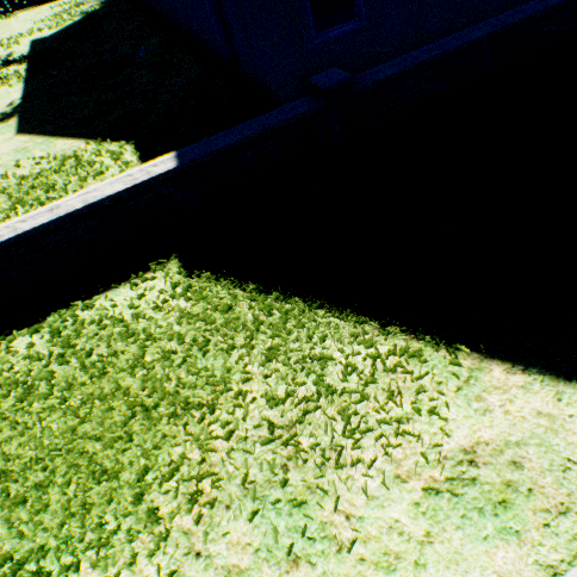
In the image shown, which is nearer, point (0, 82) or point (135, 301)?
point (135, 301)

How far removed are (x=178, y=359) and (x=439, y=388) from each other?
2376 mm

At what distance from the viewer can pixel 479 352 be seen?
2970mm

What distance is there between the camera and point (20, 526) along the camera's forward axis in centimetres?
305

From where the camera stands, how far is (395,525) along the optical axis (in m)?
2.40

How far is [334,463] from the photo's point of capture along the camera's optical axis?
2.69m

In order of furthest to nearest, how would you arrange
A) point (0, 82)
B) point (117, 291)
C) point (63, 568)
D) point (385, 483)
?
point (0, 82), point (117, 291), point (63, 568), point (385, 483)

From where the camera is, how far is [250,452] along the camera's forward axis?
2.94 metres

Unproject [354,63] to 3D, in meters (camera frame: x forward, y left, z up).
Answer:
(6.84, -1.24, 4.11)

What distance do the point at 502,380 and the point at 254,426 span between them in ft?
6.41

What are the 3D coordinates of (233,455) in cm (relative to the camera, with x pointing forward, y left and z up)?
(299, 41, -128)

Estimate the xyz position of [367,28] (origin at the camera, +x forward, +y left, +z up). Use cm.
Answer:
(653, -142, 457)

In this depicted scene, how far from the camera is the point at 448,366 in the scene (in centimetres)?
297

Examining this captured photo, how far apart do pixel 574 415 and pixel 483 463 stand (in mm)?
736

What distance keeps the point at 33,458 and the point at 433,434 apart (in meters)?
3.29

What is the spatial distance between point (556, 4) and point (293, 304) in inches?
242

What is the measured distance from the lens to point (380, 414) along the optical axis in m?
2.86

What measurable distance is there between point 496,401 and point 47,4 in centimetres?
3229

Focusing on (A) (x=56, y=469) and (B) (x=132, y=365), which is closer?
(A) (x=56, y=469)

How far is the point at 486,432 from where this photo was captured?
2588mm

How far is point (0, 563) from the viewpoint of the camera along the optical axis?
2920 millimetres

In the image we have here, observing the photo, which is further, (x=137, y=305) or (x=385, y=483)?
(x=137, y=305)

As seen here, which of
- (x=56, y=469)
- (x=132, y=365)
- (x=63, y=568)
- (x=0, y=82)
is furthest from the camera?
(x=0, y=82)
